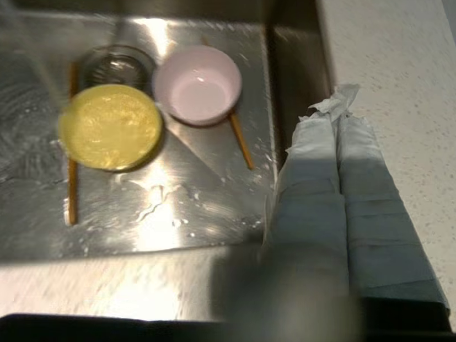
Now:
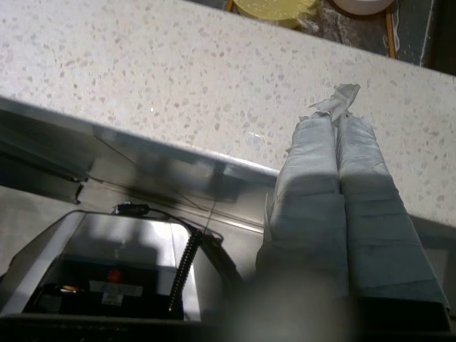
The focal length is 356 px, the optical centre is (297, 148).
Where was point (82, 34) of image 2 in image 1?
out of view
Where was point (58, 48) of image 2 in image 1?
out of view
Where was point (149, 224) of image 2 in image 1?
out of view
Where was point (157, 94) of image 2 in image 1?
out of view
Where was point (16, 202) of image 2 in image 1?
out of view
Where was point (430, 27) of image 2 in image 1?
[272, 116]
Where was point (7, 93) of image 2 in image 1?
out of view
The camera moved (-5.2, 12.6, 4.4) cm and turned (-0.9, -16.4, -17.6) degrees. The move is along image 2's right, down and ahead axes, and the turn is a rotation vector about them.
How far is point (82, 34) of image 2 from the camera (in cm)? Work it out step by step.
Same point in image 1: out of view, so can't triangulate
Depth by eye ≈ 22.7 cm
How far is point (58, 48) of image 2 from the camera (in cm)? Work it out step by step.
Same point in image 1: out of view, so can't triangulate
Depth by eye ≈ 22.3 cm
